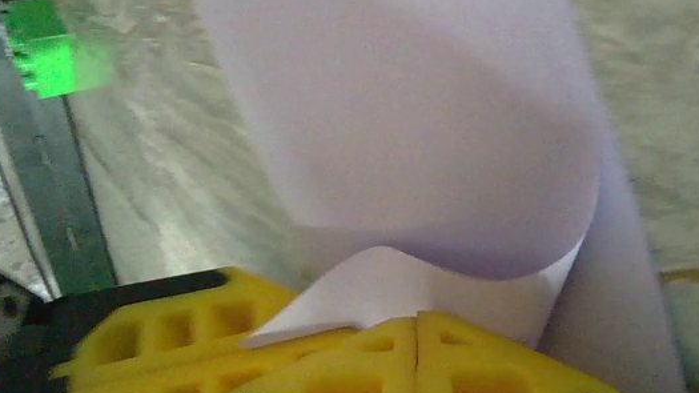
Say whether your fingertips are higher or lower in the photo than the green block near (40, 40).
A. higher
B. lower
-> B
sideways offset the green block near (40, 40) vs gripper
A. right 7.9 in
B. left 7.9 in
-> B
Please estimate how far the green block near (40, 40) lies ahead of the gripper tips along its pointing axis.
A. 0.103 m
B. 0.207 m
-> B
